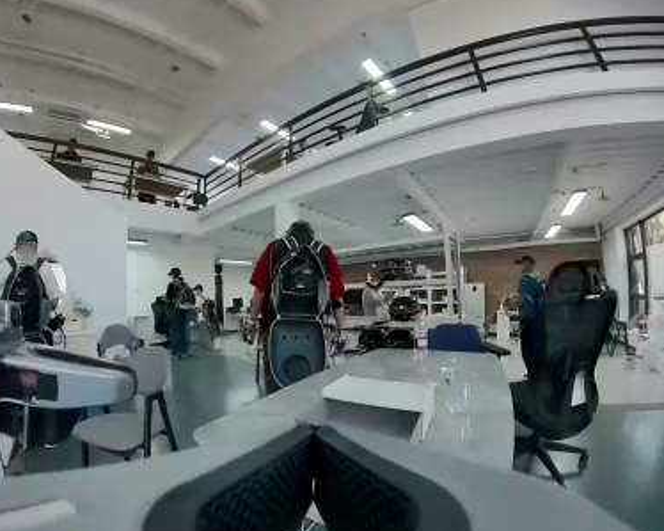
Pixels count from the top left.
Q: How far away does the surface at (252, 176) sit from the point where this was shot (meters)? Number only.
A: 4.465
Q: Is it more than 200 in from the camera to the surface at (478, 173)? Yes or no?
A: no
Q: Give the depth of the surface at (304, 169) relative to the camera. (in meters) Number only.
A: 3.314
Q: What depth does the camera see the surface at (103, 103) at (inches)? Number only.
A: 182.6
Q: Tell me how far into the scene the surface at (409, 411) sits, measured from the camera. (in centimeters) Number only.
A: 48.7
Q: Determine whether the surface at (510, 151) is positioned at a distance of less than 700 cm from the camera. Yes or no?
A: yes
